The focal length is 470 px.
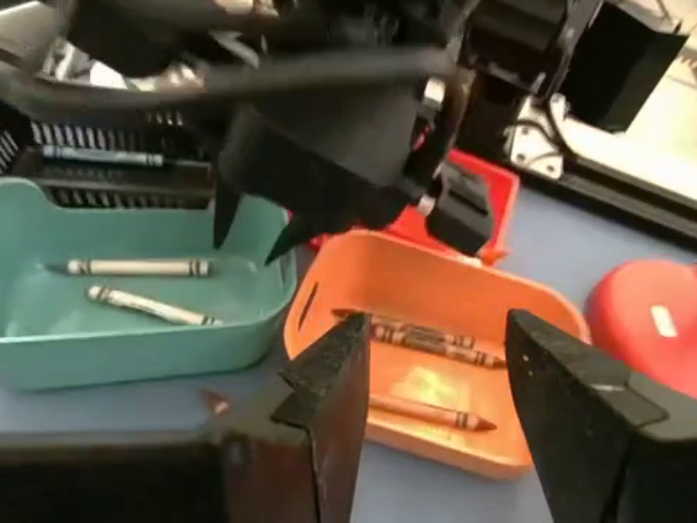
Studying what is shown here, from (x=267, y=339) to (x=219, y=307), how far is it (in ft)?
0.199

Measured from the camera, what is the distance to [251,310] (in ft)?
0.964

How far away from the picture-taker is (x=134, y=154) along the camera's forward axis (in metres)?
0.359

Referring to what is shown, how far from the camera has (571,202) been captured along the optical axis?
1.450ft

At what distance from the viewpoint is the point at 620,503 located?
5.9 centimetres

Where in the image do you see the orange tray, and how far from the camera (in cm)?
(421, 362), 28.8 cm

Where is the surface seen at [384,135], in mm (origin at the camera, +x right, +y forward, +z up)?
(11, 137, 36)

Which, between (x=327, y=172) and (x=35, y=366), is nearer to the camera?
(x=327, y=172)

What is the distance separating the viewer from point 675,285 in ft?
1.120

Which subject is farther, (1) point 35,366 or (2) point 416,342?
(2) point 416,342

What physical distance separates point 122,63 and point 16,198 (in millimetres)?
128

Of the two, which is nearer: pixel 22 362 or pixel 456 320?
pixel 22 362

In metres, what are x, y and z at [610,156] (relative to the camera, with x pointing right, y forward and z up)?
(0.283, 0.484, 0.114)

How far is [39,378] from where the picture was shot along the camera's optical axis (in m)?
0.228

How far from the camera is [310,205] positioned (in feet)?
0.481

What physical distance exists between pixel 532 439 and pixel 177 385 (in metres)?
0.214

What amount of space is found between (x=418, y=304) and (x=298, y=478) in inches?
9.90

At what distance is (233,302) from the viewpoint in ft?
0.973
